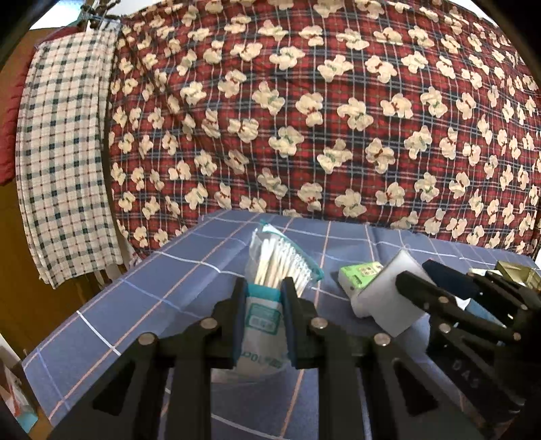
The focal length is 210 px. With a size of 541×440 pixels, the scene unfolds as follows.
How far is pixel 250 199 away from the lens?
1.771ft

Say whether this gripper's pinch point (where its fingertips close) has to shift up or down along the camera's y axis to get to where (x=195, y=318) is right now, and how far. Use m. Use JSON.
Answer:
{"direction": "down", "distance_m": 0.062}

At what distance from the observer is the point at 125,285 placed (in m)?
0.24

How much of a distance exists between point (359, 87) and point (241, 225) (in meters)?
0.40

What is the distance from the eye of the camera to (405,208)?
16.06 inches

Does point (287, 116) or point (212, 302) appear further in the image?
point (287, 116)

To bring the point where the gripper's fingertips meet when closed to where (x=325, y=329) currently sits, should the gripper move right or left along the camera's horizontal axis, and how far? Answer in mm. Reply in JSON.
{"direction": "right", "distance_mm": 24}

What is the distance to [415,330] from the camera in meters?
0.17

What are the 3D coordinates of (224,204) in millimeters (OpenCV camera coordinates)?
(-114, -75, 574)

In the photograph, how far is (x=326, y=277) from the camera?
0.28m

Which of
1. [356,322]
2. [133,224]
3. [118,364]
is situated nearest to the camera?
[118,364]

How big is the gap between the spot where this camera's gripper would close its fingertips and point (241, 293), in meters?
0.03

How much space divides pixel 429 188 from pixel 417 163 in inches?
2.72

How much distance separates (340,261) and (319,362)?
27.3 centimetres

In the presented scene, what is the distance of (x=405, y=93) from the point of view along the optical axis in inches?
11.45

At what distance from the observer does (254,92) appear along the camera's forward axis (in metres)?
0.39

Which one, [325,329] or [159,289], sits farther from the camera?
[159,289]

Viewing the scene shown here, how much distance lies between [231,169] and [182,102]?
0.769 ft

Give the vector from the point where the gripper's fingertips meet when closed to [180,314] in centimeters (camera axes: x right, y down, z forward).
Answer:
(-9.6, 6.0, 7.8)

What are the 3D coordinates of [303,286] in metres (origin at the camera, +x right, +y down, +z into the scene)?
(0.027, 0.039, 0.142)

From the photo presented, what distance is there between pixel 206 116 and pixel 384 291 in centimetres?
50.4

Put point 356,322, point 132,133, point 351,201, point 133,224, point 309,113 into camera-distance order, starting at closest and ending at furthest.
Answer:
point 356,322
point 309,113
point 351,201
point 132,133
point 133,224

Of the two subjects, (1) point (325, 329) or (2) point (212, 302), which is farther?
(2) point (212, 302)

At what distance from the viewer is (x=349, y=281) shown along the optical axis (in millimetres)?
243

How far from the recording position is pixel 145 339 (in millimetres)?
62

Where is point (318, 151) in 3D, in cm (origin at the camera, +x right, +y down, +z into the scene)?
(11.6, -17.4, 41.4)

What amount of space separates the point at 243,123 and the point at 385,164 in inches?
13.04
